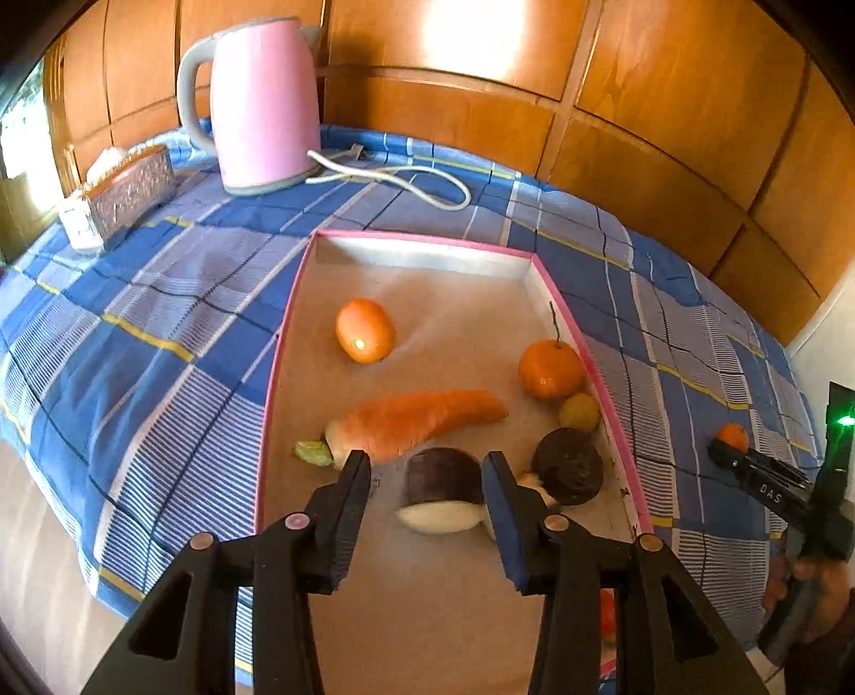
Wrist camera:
The gripper is over the stemmed mandarin at (550, 369) and must go to the carrot. Which way across the image should it move, left or right?
[1] right
[2] left
Answer: 2
If you trim the photo inward from its left edge, which gets cut off first, the carrot or the small yellow fruit at (579, 411)?
[1] the carrot
[2] the small yellow fruit
Answer: 1
Is the list [the orange oval fruit at (366, 330), the dark round root] already sorted by image x from smallest to largest, with x growing rightward?
[1] no
[2] yes
Answer: 2
Measuring distance in pixels from the image's bottom edge, which of the dark round root or the orange oval fruit at (366, 330) is closer?
[1] the orange oval fruit
[2] the dark round root
Answer: 2
Printed on a clear overhead transparency and flipped over, which side of the orange oval fruit at (366, 330) would the dark round root show up on, right or left?
[1] right
[2] left
Answer: 2
